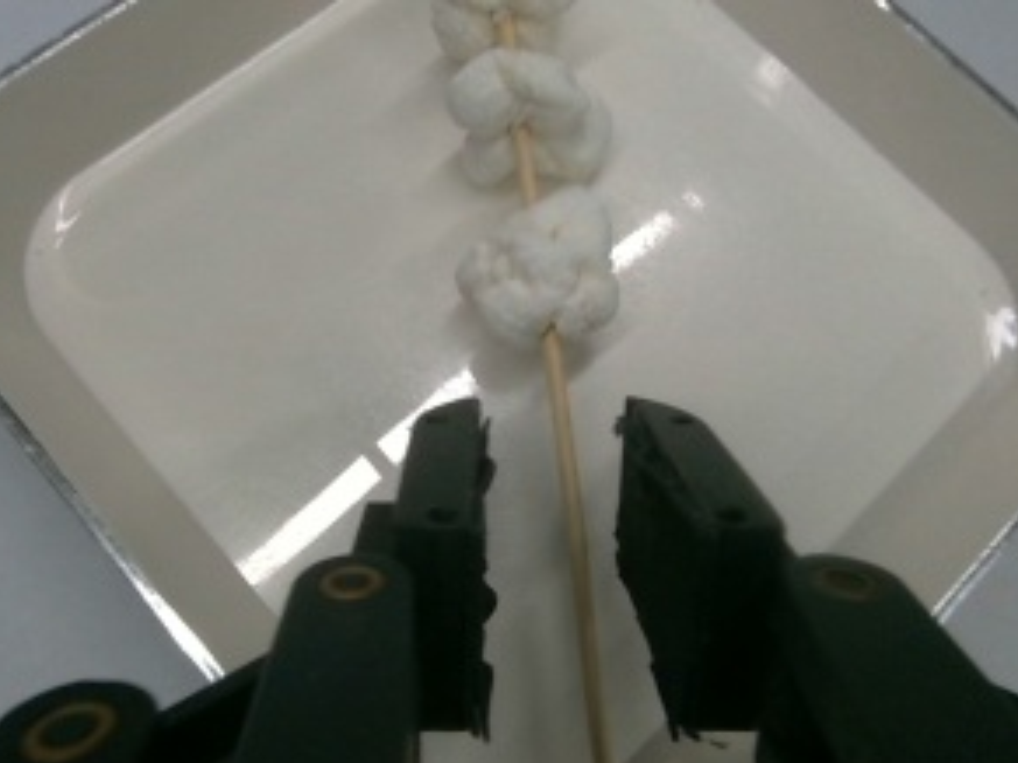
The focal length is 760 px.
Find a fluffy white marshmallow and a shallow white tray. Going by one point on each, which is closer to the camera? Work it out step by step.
Fluffy white marshmallow: at (536, 281), depth ≈ 9.4 cm
Shallow white tray: at (197, 211), depth ≈ 12.7 cm
Depths: 9.4 < 12.7
Closer to the camera: fluffy white marshmallow
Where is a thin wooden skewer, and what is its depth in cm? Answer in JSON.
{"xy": [550, 344], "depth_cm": 9.9}
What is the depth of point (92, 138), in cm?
12.5
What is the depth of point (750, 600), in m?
0.07
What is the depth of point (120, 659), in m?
0.11
